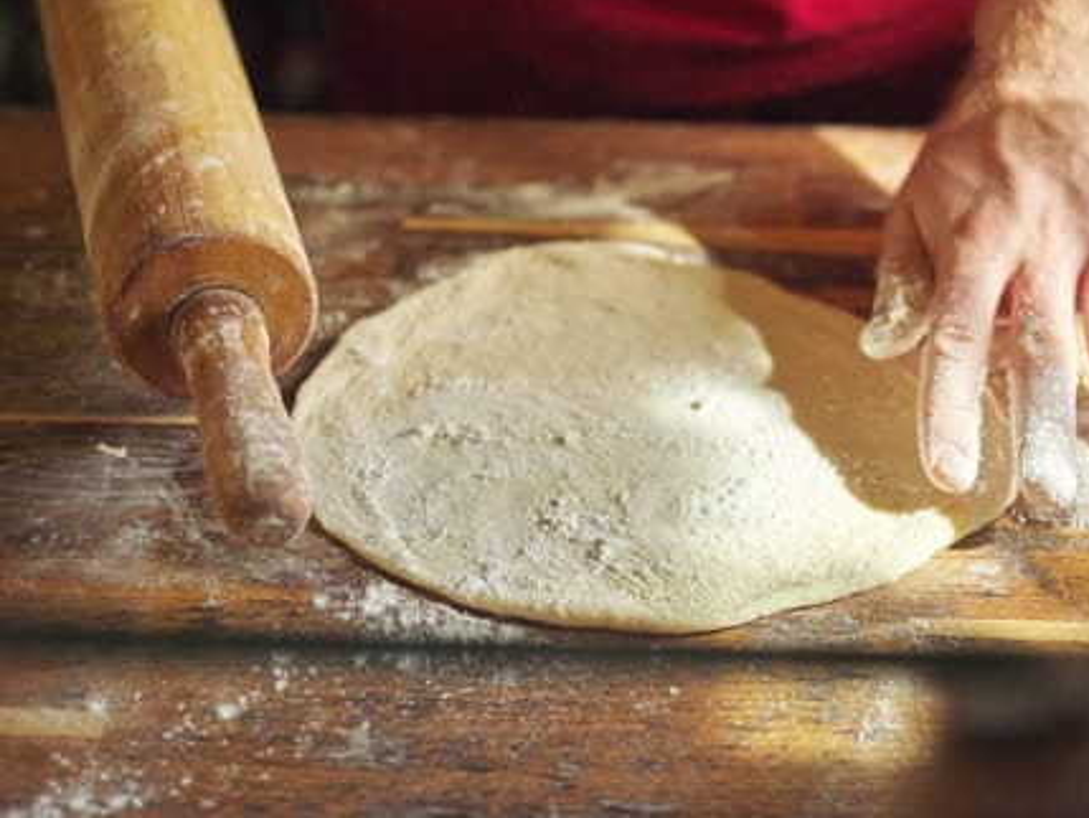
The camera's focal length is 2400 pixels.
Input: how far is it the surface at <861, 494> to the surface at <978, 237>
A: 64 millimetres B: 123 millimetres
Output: B
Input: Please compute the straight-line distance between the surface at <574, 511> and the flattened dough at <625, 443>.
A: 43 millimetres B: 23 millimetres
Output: A
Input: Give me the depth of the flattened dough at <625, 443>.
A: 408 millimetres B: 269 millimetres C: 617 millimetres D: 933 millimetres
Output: D
